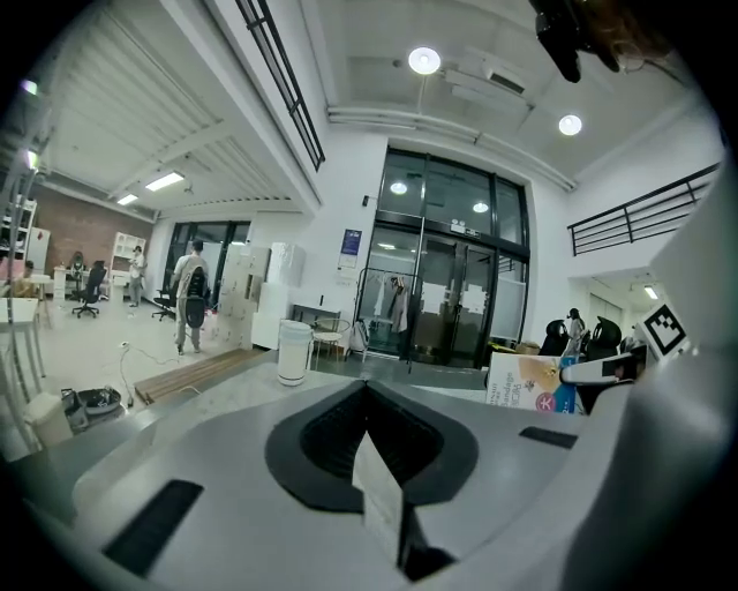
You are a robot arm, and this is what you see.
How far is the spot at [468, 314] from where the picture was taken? 295.4 cm
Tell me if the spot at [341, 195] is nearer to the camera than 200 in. yes
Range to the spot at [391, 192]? 309.5 cm
